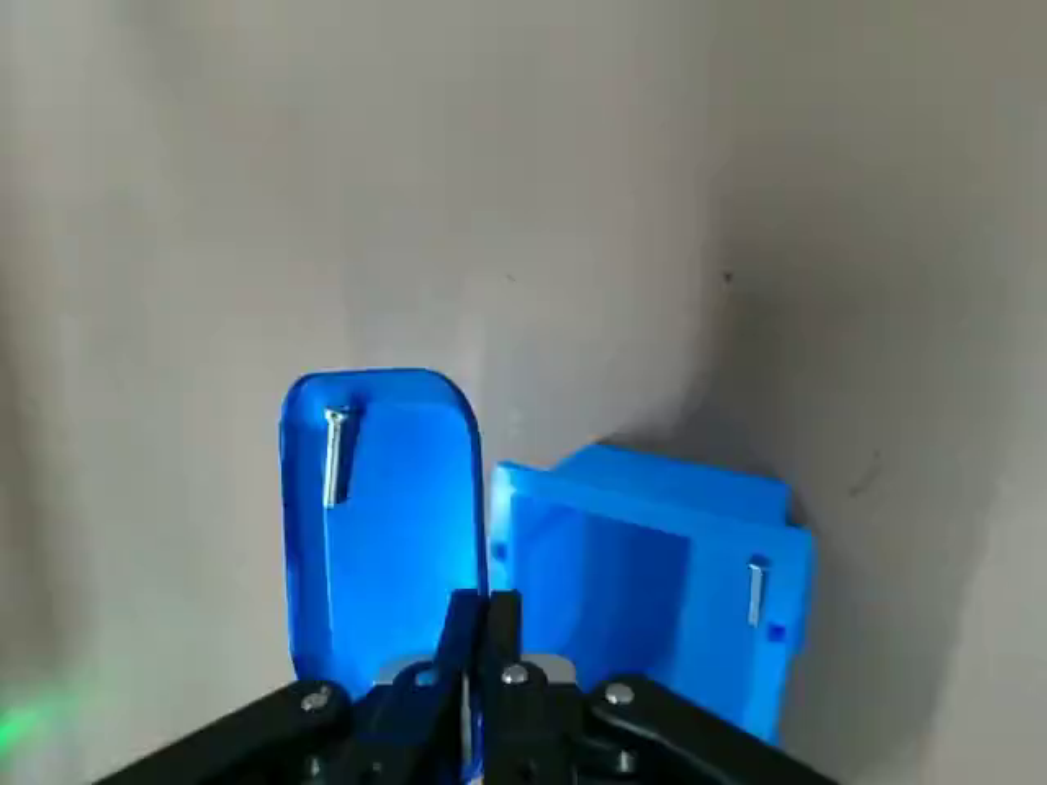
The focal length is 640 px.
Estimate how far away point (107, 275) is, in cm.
45.3
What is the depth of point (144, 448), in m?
0.474
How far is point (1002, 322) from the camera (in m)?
0.222
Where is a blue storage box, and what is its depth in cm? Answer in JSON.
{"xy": [660, 568], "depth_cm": 29.9}
